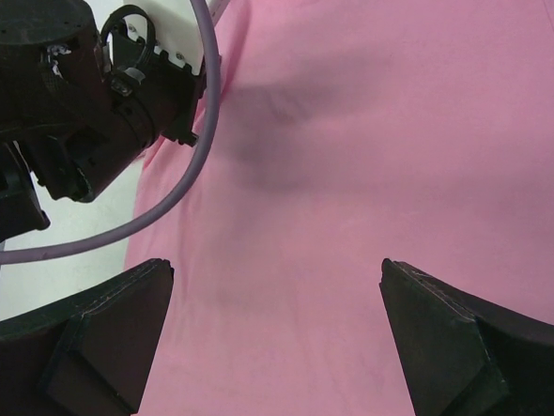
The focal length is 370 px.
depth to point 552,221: 23.2 centimeters.
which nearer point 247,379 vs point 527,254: Point 527,254.
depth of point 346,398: 29.2 centimeters.
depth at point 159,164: 46.1 centimeters.
